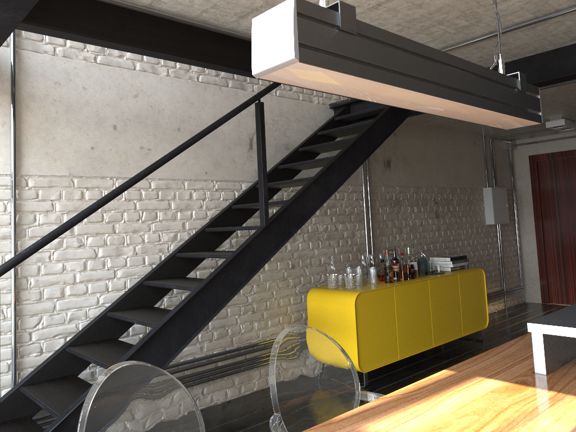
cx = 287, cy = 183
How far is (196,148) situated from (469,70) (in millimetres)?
2856

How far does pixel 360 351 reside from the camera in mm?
3986

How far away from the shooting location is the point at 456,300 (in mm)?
5029

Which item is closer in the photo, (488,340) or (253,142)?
(253,142)

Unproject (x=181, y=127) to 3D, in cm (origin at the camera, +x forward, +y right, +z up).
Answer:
(382, -82, 43)

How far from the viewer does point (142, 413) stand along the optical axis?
146cm

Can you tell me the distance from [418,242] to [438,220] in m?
0.53

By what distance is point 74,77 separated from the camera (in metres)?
3.31

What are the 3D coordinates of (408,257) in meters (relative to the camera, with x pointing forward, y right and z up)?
(4.75, 1.15, -0.71)

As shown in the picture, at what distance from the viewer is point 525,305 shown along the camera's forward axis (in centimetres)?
732

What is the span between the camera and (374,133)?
12.9ft

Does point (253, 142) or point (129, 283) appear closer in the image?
point (129, 283)

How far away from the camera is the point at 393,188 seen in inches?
220

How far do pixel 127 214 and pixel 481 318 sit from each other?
3.90 metres

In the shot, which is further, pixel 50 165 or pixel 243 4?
pixel 50 165

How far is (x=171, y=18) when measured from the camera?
2580mm

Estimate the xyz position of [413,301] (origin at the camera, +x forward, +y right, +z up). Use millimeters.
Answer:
(4530, 1139, -1075)

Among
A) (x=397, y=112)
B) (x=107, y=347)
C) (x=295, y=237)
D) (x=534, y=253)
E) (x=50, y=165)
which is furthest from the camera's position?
(x=534, y=253)

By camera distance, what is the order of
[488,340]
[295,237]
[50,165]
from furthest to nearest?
[488,340] → [295,237] → [50,165]

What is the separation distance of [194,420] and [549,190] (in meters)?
7.23

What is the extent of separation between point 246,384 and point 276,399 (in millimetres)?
2440

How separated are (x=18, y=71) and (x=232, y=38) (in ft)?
4.45

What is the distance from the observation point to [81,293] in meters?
3.21
